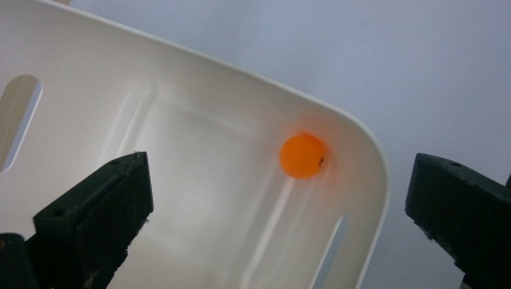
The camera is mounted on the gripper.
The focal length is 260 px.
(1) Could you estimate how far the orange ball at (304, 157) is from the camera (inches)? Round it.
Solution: About 10 inches.
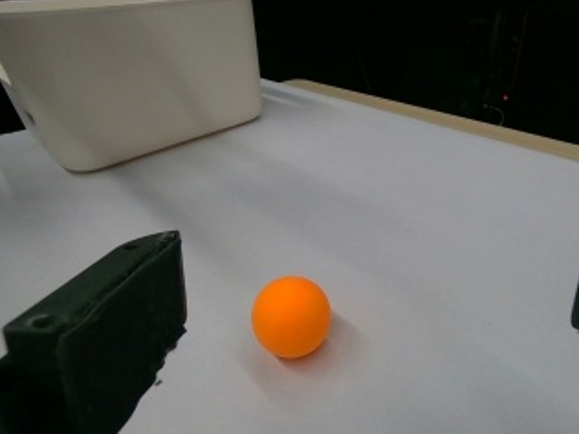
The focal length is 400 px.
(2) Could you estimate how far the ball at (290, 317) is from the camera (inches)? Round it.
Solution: About 7 inches.
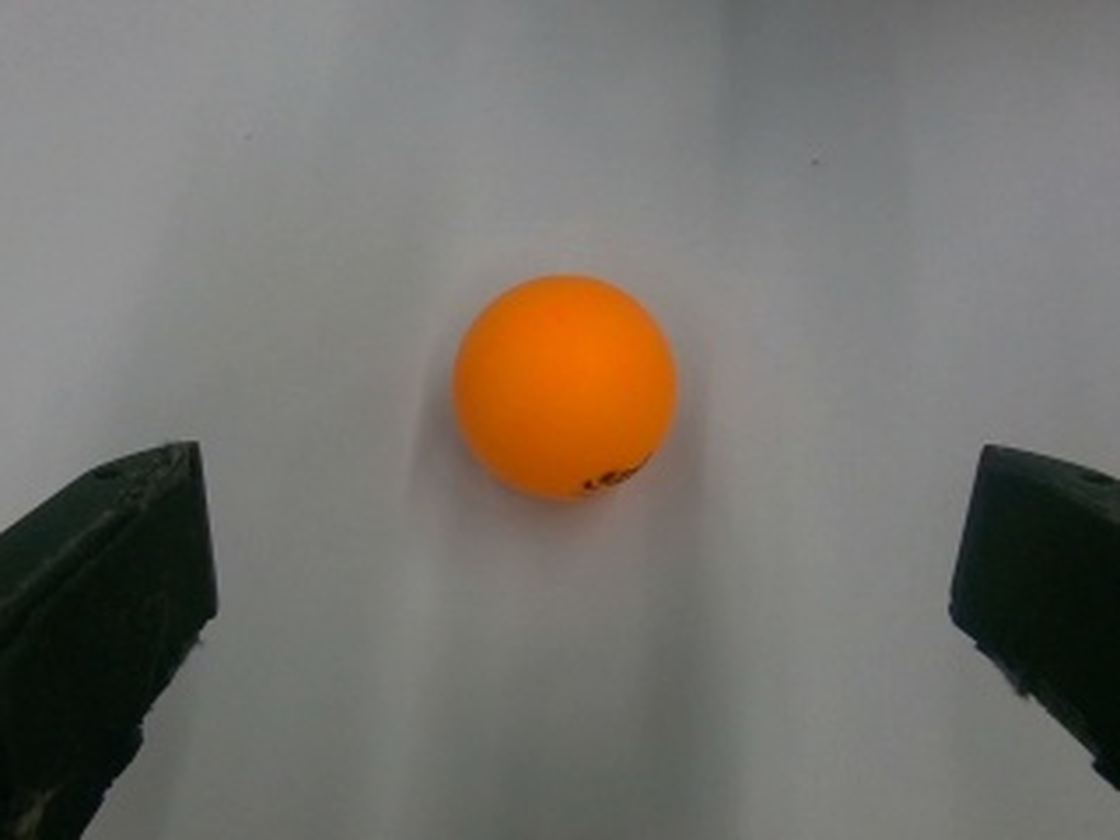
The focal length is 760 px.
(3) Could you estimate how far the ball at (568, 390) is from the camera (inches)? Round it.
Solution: About 5 inches.
